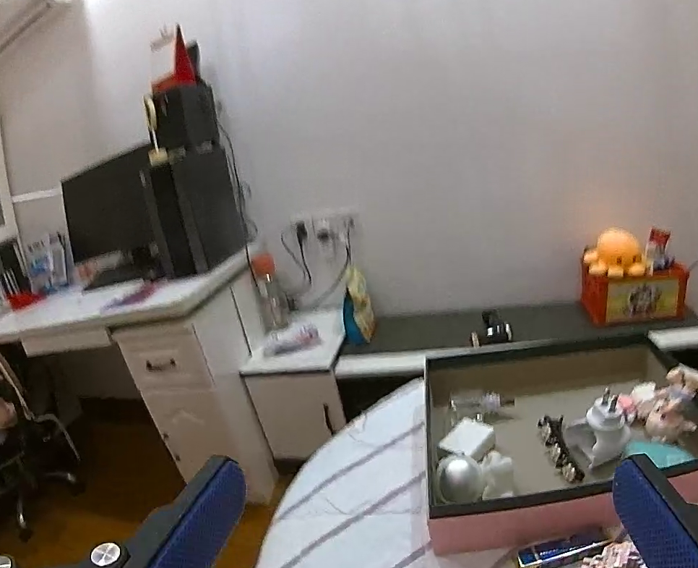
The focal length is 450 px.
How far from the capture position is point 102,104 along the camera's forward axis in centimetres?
155.8

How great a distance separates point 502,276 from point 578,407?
1.053 m

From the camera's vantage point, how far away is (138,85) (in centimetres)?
149.7

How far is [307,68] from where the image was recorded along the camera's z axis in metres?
1.354

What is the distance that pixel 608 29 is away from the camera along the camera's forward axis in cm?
108.5

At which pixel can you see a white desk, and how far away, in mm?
[147, 317], 1134 mm

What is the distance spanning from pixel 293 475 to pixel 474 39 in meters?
1.556

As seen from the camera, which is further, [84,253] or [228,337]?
[84,253]

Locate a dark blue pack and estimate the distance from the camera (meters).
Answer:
(563, 552), 0.262 meters

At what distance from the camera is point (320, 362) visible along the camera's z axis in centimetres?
127.0

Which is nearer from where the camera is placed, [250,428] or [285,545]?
[285,545]

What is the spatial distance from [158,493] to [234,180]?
46.42 inches

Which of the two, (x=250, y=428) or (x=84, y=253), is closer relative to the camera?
(x=250, y=428)

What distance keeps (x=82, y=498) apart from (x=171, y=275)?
1.063 m

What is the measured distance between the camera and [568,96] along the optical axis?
1.199m

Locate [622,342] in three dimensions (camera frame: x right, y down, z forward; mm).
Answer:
(326, 66, 459)

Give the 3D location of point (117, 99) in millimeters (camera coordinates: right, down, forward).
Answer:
(-968, -759, 1534)

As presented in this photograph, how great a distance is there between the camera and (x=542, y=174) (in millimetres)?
1302

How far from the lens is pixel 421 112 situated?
1.327 meters
